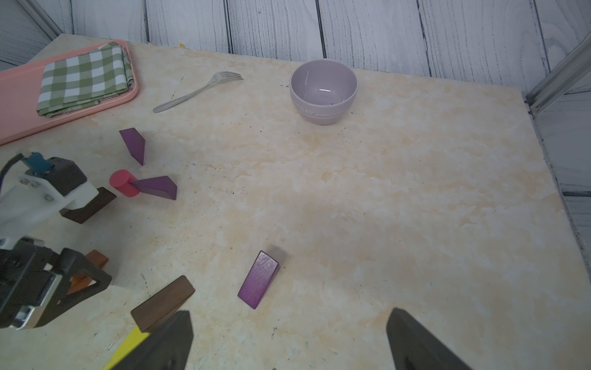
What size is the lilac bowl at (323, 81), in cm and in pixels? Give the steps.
Real size ~ 11.3 cm
Opposite edges: (291, 75), (351, 105)
Size in the image = sqrt((351 - 291)**2 + (105 - 75)**2) = 67 px
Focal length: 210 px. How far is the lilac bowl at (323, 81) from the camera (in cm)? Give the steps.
Depth = focal length * real size / size in the image = 210 * 11.3 / 67 = 35.4 cm
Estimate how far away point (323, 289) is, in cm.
26.7
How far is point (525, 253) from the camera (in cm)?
27.9
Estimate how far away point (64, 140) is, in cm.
39.1
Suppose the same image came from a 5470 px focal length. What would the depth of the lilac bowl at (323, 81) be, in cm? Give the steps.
Depth = focal length * real size / size in the image = 5470 * 11.3 / 67 = 922.6 cm
